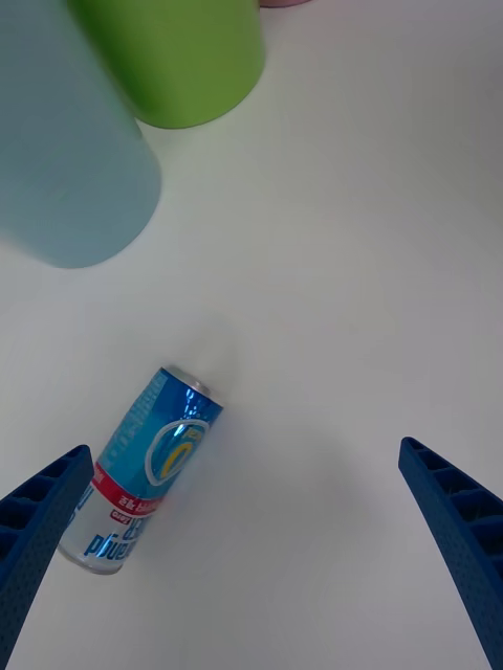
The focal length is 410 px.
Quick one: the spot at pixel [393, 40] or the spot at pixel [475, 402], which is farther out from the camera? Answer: spot at pixel [393, 40]
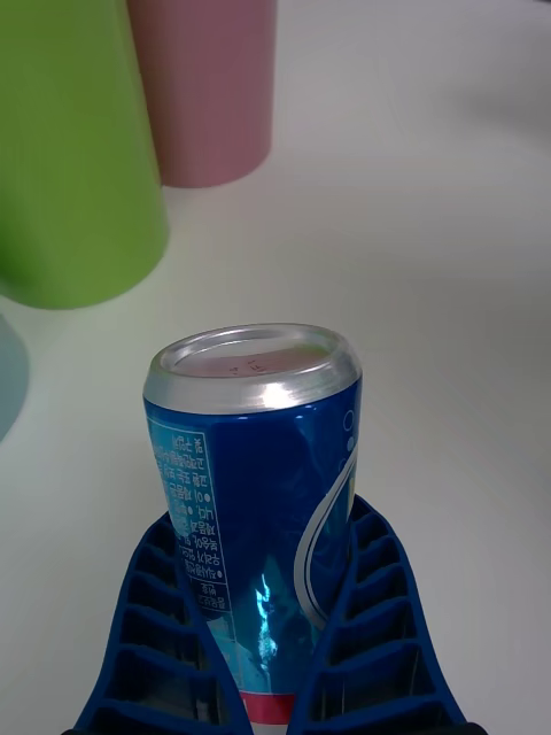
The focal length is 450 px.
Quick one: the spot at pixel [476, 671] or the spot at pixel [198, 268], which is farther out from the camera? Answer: spot at pixel [198, 268]
